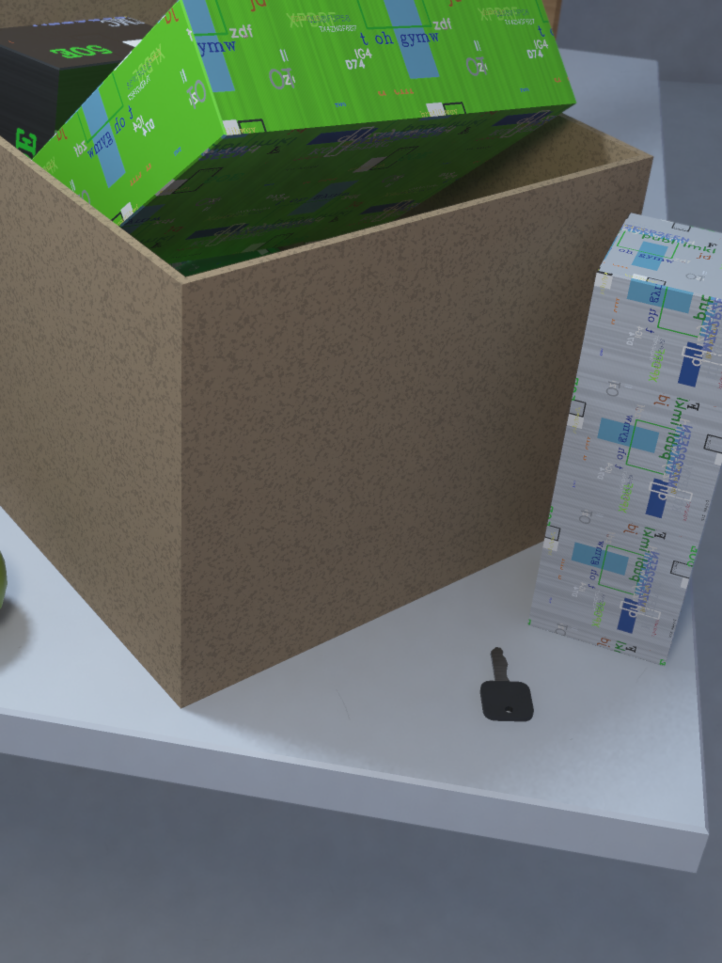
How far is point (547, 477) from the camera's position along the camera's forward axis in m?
0.74

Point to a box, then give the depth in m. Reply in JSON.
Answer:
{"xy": [304, 117], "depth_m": 0.560}

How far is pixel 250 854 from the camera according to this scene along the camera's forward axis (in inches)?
64.05

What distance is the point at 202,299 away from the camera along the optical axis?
1.719 feet

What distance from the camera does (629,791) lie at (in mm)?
622

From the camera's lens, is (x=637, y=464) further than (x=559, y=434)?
No

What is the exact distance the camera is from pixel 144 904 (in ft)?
5.12

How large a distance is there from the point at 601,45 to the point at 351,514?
3554mm

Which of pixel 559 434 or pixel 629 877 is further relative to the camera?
pixel 629 877

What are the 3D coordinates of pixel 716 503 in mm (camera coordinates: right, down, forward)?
(586, 36, 2283)

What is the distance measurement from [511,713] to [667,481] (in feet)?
0.43

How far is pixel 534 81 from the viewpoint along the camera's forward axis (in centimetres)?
64.4

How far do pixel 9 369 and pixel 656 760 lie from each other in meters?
0.36

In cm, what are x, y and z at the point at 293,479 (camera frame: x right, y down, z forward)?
(-3.0, -0.1, 60.9)

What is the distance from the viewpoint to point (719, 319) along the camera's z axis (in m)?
0.58

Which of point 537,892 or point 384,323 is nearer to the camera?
point 384,323

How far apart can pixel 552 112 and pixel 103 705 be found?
13.77 inches

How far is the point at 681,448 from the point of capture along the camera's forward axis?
62.2 centimetres
